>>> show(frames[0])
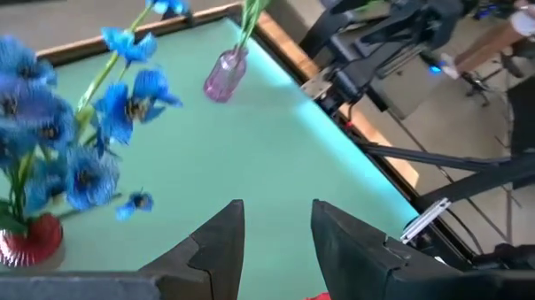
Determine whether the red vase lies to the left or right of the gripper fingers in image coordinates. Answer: left
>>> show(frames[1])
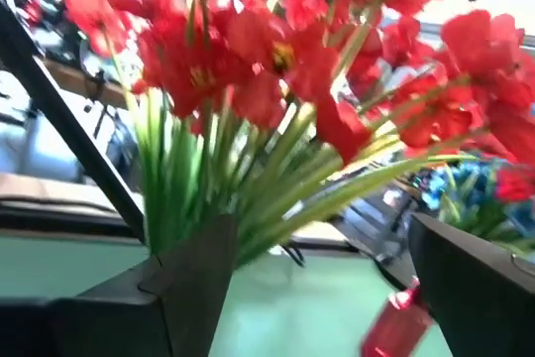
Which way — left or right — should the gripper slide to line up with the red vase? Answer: right
